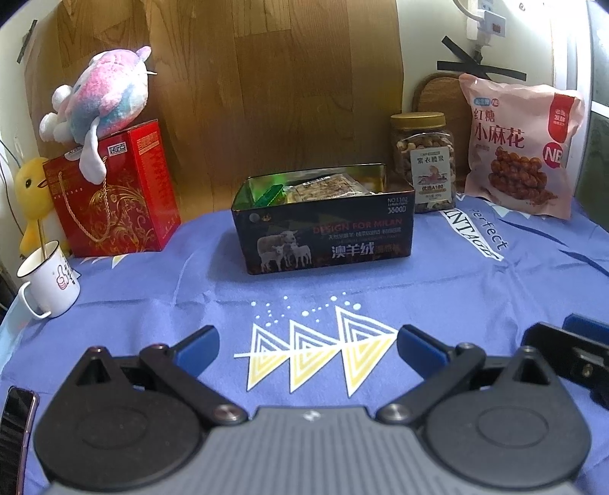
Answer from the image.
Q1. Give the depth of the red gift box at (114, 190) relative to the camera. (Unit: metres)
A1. 0.338

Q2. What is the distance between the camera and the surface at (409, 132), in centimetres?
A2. 37.4

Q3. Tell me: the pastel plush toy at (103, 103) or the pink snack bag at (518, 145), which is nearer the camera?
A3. pastel plush toy

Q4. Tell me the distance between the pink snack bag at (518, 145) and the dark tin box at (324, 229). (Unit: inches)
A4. 14.0

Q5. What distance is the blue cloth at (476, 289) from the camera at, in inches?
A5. 10.4

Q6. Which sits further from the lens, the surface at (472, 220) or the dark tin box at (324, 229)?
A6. surface at (472, 220)

